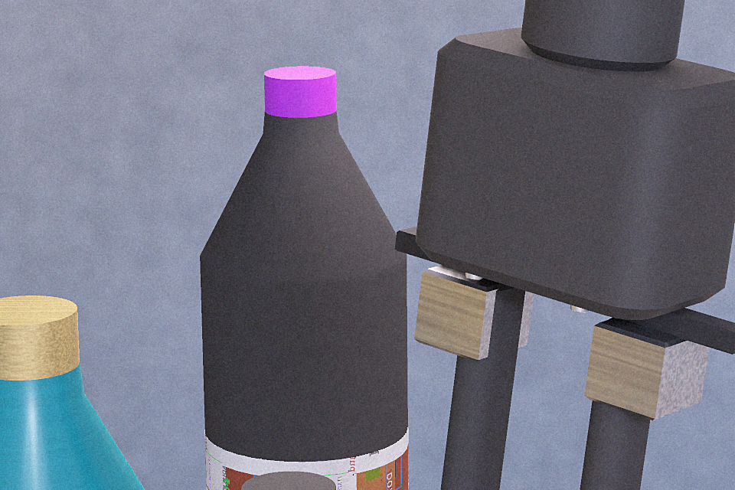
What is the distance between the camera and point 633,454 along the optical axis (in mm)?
667

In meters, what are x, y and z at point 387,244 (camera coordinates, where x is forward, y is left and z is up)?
(1.040, -0.008, 0.000)

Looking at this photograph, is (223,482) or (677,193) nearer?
(677,193)

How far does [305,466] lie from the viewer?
1036mm

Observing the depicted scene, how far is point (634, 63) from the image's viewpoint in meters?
0.64

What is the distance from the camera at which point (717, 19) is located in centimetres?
349.0

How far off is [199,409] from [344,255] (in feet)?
9.03

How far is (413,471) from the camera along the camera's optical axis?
3727 mm

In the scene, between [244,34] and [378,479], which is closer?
[378,479]

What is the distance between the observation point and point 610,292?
0.63 meters

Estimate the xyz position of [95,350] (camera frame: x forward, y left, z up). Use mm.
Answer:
(3752, 410, -159)

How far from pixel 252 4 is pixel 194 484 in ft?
2.44

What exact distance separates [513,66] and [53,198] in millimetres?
3098

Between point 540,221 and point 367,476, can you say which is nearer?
point 540,221

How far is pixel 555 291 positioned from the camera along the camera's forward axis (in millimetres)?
645

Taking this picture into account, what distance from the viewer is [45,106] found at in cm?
366.5

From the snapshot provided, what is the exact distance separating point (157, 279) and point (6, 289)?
234mm

